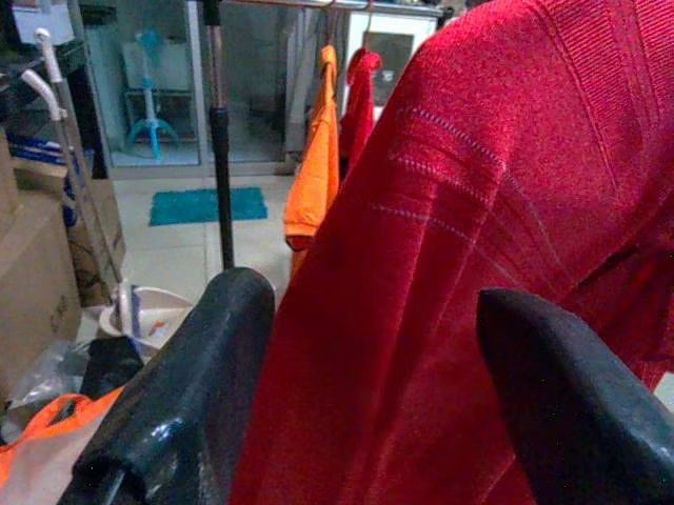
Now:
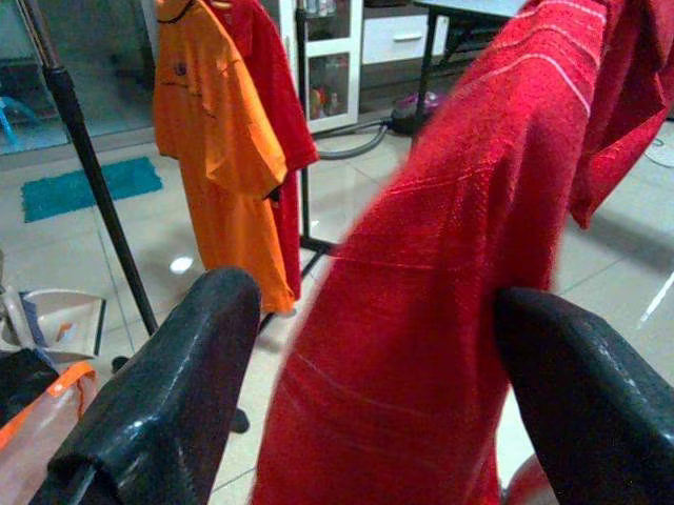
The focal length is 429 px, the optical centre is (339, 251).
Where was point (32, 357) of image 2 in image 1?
[127, 344]
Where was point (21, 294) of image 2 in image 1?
[133, 286]
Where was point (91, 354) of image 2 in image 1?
hidden
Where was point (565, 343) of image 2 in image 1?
on the gripper
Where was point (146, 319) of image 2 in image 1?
hidden
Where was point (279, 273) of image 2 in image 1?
hidden
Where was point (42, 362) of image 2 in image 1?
[134, 351]
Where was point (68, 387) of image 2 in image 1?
hidden
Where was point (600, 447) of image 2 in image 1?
on the gripper
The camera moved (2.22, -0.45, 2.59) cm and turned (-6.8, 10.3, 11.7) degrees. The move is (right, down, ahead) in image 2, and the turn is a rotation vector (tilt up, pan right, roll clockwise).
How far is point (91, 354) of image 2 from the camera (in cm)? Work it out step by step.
Match in image 1: hidden, so can't triangulate
Depth ≈ 95.9 cm
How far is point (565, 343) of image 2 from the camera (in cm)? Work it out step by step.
Match in image 1: it moves with the camera, so can't triangulate
Depth ≈ 7.5 cm
